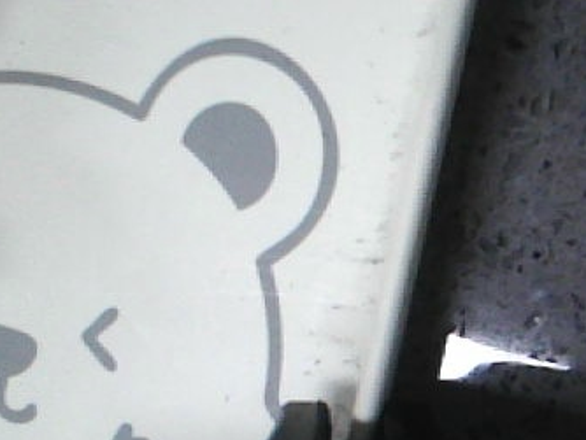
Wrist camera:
1. What depth does the camera see point (216,354) at?
The camera is 13.7 centimeters from point (216,354).
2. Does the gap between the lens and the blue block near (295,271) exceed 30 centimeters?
I don't see a blue block.
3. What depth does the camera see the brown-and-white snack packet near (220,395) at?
I can't tell, because I don't see any brown-and-white snack packet.
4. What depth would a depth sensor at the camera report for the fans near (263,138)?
No fans in view, so I can't say.
